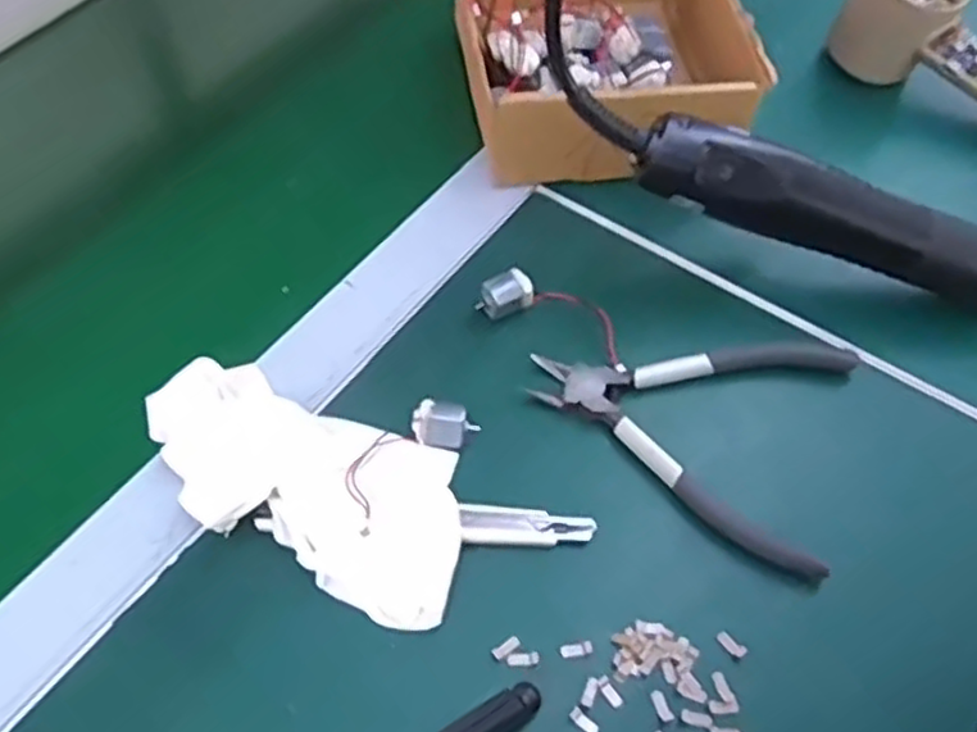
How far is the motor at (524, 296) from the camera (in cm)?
41.7
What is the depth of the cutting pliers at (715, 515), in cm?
39.6
